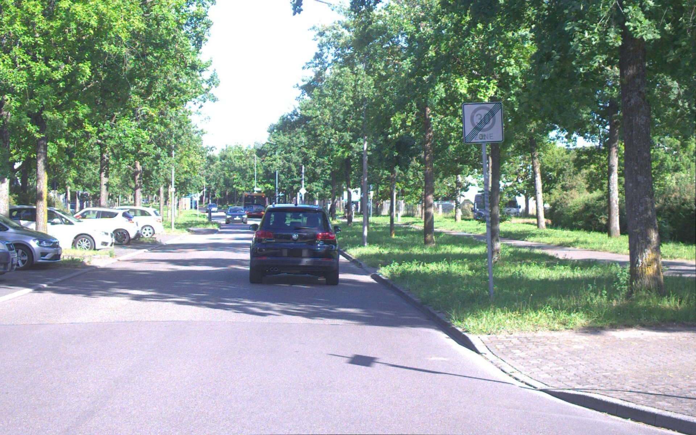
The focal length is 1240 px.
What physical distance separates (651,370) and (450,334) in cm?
445

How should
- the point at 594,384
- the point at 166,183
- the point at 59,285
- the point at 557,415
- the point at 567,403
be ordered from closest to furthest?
the point at 557,415 → the point at 567,403 → the point at 594,384 → the point at 59,285 → the point at 166,183

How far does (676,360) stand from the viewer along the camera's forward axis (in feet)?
41.8

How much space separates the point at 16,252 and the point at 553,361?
51.1ft

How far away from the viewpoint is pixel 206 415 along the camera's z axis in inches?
370

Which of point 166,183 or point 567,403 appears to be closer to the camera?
point 567,403

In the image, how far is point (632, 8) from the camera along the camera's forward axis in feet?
51.0

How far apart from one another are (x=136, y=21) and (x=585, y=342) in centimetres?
1904

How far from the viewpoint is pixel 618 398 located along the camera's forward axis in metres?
10.3

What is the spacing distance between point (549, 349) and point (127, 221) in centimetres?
3853

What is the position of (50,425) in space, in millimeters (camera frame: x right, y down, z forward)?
(-2112, 1513, 8900)

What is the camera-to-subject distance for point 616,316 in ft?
50.4

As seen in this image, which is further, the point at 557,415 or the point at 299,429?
the point at 557,415

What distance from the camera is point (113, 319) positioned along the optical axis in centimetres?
1765

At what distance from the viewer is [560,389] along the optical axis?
1122cm

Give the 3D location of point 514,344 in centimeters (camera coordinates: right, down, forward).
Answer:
(195, 151, 1438)

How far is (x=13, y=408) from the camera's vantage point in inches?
383

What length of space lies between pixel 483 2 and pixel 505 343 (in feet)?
17.9

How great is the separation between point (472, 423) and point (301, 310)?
10.1 m

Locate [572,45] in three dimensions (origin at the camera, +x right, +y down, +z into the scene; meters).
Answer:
(2.94, -2.16, 16.10)

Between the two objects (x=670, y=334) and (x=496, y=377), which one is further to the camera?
(x=670, y=334)

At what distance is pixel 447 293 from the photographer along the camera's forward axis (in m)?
20.4

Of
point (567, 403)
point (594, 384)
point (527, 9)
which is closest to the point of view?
point (567, 403)
